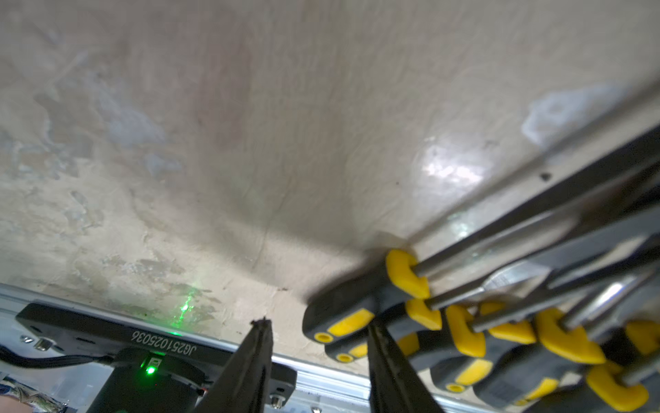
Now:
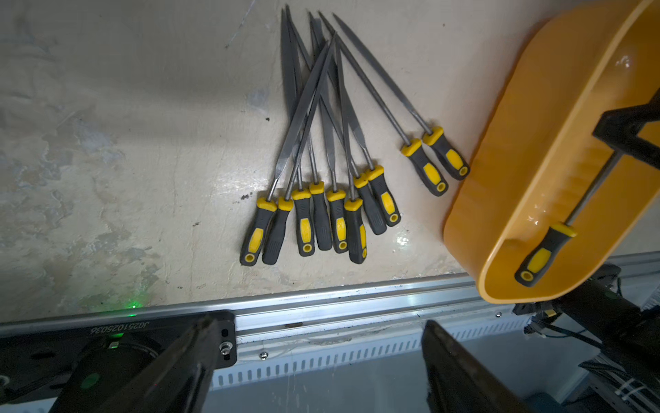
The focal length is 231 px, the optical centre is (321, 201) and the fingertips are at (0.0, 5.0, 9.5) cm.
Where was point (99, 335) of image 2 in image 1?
[139, 346]
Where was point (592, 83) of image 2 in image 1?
out of view
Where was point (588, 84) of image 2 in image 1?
out of view
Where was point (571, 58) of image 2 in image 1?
out of view
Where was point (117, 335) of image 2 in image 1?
[158, 352]
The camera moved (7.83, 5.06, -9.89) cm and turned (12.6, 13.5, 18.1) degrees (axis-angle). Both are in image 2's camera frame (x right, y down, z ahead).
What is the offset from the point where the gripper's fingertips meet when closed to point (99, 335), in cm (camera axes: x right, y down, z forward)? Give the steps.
In image 1: (139, 346)
Lens distortion: small
Corrected for the turn = (139, 346) rotated by (-12.6, -13.5, -18.1) degrees = (60, 585)
Disparity in y = 585 - 335 = 250 px
Pixels from centre = 585 - 201 = 384 px
Depth = (focal length × move down - pixels from centre × move ahead) / disparity = (231 × 5.06 - 384 × (-9.89)) / 250 = (1168.86 - (-3797.76)) / 250 = 4966.62 / 250 = 19.9 cm
Right of the camera ≈ -19.2 cm
Down from the camera ≈ 10.9 cm
Offset = (right, down, depth) - fingertips = (-19.2, 10.9, 19.9) - (0.0, 5.0, 9.5) = (-19.2, 5.9, 10.4) cm
Would the fingertips close on that exact spot? no
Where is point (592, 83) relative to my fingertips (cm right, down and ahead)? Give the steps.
In image 1: out of view, so can't triangulate
Estimated depth ≈ 14.4 cm
Right of the camera ≈ 17.0 cm
Down from the camera ≈ -6.9 cm
Offset = (right, down, depth) - fingertips = (17.0, -6.9, 14.4) - (0.0, 5.0, 9.5) = (17.0, -11.9, 4.9) cm
Would the fingertips close on that exact spot? no
